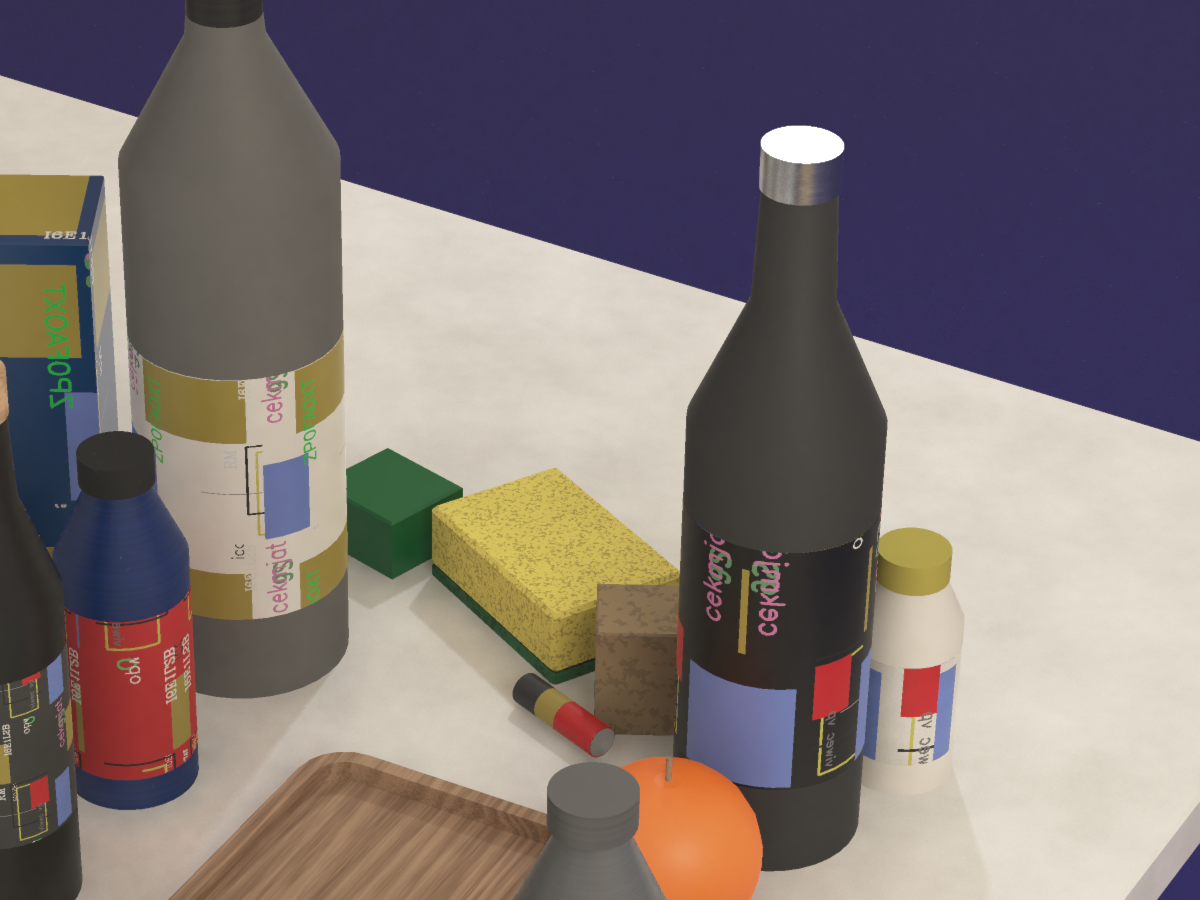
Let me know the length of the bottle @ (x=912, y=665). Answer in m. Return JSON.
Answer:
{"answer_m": 0.11}
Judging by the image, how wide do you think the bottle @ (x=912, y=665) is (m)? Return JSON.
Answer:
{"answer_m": 0.04}
